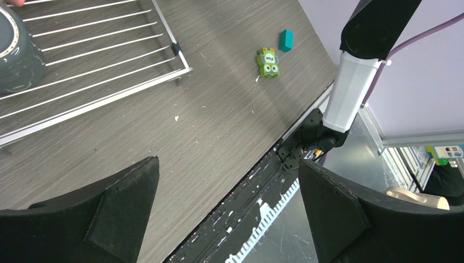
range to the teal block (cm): 61.5
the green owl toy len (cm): 7.3
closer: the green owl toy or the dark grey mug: dark grey mug
